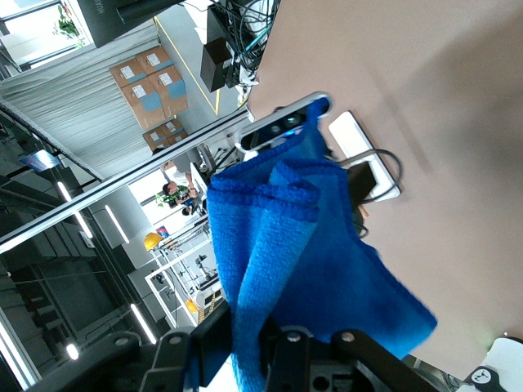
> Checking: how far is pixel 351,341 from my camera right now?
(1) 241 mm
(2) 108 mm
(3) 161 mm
2
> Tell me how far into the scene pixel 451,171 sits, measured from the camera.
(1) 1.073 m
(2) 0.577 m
2
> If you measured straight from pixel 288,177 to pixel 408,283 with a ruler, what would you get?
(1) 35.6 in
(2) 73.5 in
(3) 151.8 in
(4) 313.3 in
1
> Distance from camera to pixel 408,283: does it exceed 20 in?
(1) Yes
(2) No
1
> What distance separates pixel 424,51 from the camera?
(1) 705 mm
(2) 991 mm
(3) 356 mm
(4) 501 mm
4
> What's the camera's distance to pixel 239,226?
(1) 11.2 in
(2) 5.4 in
2
